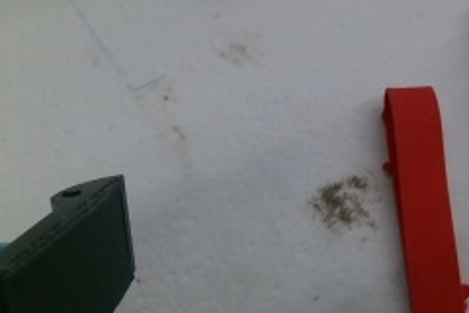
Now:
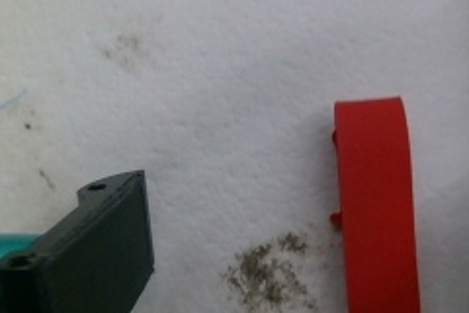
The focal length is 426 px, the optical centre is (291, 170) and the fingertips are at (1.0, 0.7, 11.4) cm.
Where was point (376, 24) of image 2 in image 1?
[406, 48]
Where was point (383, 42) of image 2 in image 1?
[412, 59]
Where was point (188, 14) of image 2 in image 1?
[279, 34]
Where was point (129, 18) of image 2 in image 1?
[238, 34]
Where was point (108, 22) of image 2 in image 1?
[223, 36]
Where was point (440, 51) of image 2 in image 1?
[450, 67]
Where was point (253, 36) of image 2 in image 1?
[323, 50]
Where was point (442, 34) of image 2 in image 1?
[450, 57]
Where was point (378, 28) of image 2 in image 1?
[407, 51]
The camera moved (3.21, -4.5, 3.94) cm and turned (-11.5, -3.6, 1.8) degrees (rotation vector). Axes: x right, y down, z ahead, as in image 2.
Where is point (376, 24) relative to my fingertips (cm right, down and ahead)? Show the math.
Same point in image 1: (406, 48)
Lens distortion: small
Without the rotation = (406, 48) rotated by (11.5, 3.6, -1.8) degrees = (441, -60)
Shift in y = -60 - 24 = -84 px
Pixels from centre = -60 - 170 = -230 px
Depth = (focal length * move down - pixels from centre * move ahead) / shift = (426 * (-4.5) - (-230) * 3.94) / (-84) = (-1917 - (-906.2)) / (-84) = -1010.8 / (-84) = 12.0 cm
Right of the camera = (x - centre x) * depth / focal length = (376 - 291) * 12.0 / 426 = 2.4 cm
Down from the camera = (y - centre y) * depth / focal length = (24 - 170) * 12.0 / 426 = -4.1 cm
Offset = (right, down, depth) - fingertips = (2.4, -4.1, 12.0) - (1.0, 0.7, 11.4) = (1.4, -4.8, 0.6) cm
Is that point where the fingertips would close? no
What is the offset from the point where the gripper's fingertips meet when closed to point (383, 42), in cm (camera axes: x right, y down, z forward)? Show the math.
Same point in image 1: (412, 59)
Lens distortion: small
Without the rotation = (412, 59) rotated by (11.5, 3.6, -1.8) degrees = (447, -47)
Shift in y = -47 - 42 = -89 px
Pixels from centre = -47 - 170 = -217 px
Depth = (focal length * move down - pixels from centre * move ahead) / shift = (426 * (-4.5) - (-217) * 3.94) / (-89) = (-1917 - (-854.98)) / (-89) = -1062.02 / (-89) = 11.9 cm
Right of the camera = (x - centre x) * depth / focal length = (383 - 291) * 11.9 / 426 = 2.6 cm
Down from the camera = (y - centre y) * depth / focal length = (42 - 170) * 11.9 / 426 = -3.6 cm
Offset = (right, down, depth) - fingertips = (2.6, -3.6, 11.9) - (1.0, 0.7, 11.4) = (1.6, -4.3, 0.5) cm
Is that point where the fingertips would close? no
